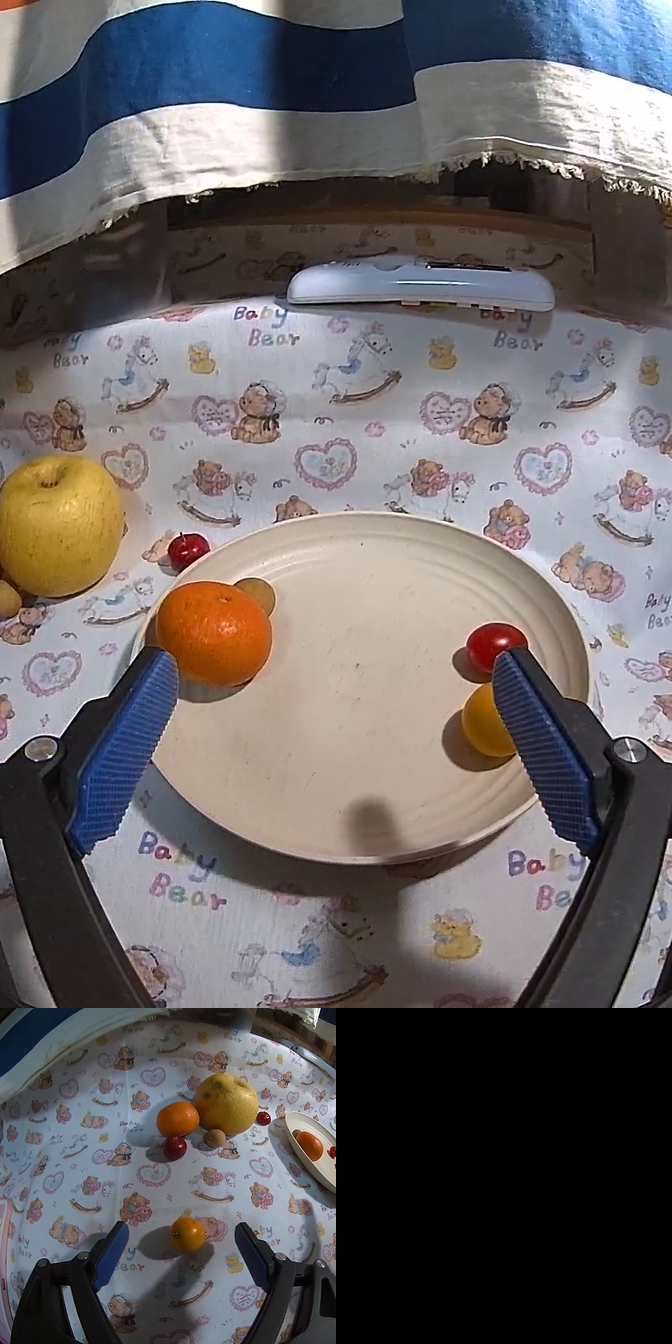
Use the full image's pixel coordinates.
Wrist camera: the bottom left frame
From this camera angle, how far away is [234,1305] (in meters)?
0.090

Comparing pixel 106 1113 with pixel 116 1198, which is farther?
pixel 106 1113

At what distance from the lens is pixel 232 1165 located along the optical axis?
174mm

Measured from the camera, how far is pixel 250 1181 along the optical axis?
0.529ft

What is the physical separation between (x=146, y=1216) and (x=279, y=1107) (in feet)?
1.012

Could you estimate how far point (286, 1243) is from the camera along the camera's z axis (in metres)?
0.117

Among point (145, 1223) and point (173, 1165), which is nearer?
point (145, 1223)

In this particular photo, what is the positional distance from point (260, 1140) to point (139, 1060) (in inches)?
8.15

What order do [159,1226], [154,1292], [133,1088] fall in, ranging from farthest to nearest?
1. [133,1088]
2. [159,1226]
3. [154,1292]

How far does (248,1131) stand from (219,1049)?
133mm

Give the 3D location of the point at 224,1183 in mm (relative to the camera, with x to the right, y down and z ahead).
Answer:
(59, 8, 160)

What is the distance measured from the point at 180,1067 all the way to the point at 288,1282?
0.249 m

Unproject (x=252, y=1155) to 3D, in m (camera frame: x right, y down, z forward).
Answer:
(0.110, -0.028, 0.184)

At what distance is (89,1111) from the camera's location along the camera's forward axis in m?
0.214

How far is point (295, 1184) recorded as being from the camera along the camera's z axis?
0.157 meters

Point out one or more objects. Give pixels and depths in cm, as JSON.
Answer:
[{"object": "small orange tomato", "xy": [186, 1234], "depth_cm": 10.7}, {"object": "bear-print cloth", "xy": [155, 1189], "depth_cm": 15.7}, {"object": "mandarin", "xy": [177, 1118], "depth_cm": 16.4}, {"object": "small red fruit", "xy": [174, 1148], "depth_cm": 16.7}, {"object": "big yellow apple", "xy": [226, 1105], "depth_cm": 15.7}]

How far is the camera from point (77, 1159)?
7.13 inches

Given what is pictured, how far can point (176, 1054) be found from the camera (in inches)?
6.58
